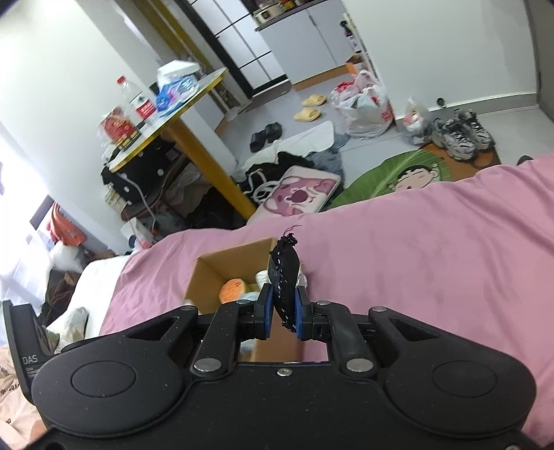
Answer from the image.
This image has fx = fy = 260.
What is the distance between the camera and the spot at pixel [408, 67], in millimeters? -> I'd estimate 891 mm.
which is nearer, the spot at pixel [199, 24] or the black stitched heart cushion at [286, 273] -> The black stitched heart cushion at [286, 273].
Check if the spot at pixel [170, 179] is closer to camera than the spot at pixel [328, 276]. -> no
Would the spot at pixel [402, 266] be more than 500 mm from the camera in this shot? -> no
